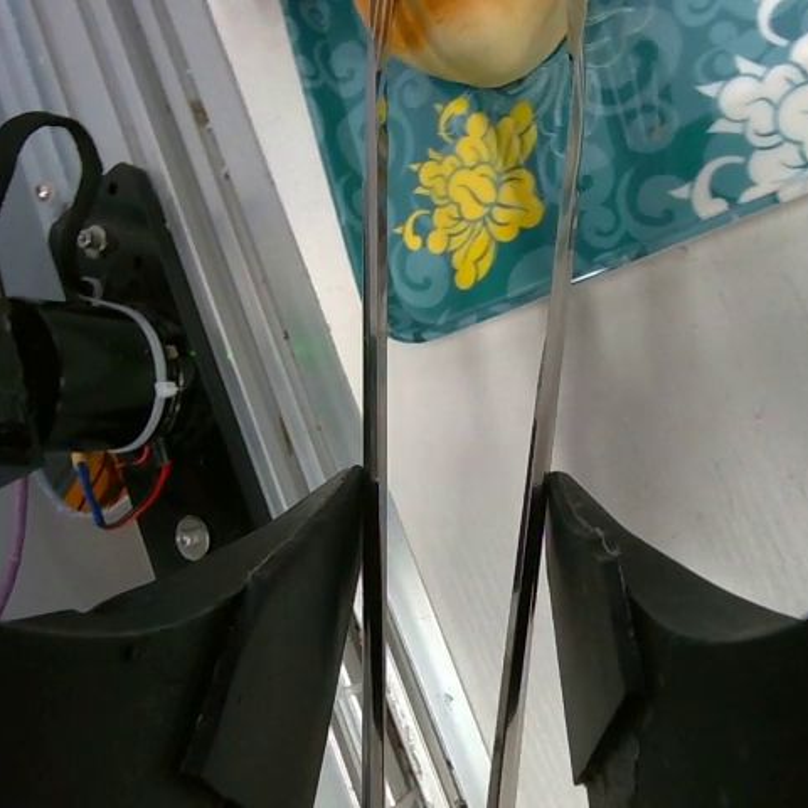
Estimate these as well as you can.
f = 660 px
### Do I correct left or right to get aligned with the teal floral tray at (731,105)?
Right

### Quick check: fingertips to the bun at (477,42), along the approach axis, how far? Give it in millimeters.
About 138 mm

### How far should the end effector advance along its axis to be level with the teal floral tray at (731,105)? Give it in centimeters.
About 11.3 cm

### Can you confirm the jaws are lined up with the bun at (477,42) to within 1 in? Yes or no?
No

